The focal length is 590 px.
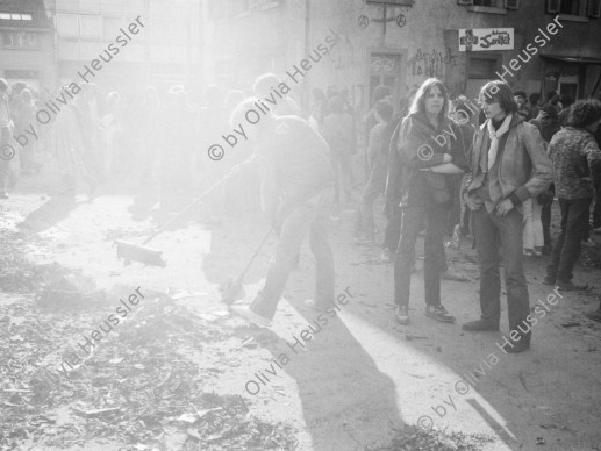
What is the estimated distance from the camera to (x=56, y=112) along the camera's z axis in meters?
12.4

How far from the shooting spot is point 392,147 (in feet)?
18.2

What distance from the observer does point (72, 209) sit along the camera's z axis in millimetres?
10626

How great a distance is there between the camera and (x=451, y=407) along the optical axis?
4065mm

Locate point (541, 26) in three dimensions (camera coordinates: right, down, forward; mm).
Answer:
(8253, -6843, 20359)

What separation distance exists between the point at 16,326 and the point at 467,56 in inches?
666

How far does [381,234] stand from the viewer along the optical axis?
9483 mm

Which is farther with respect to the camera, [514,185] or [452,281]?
[452,281]

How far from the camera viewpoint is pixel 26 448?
3.35 meters

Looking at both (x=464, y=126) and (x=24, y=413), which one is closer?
(x=24, y=413)

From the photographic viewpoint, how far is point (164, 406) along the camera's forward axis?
12.9 ft

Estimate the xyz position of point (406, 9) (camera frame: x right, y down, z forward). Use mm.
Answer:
(3178, -6486, 17716)

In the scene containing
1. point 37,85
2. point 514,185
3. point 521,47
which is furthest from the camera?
point 37,85

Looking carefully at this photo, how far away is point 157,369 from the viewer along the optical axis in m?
4.48

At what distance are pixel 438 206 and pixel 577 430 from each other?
2.26 m

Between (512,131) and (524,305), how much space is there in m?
1.47

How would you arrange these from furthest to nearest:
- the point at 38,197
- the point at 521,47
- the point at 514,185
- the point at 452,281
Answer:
1. the point at 521,47
2. the point at 38,197
3. the point at 452,281
4. the point at 514,185

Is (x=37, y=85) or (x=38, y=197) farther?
(x=37, y=85)

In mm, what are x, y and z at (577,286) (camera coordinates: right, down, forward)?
(3175, 701, 6824)

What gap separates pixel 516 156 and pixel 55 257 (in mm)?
5760

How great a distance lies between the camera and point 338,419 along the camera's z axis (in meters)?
3.85

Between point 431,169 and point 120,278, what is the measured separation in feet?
12.4

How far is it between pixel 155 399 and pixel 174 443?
0.55 m
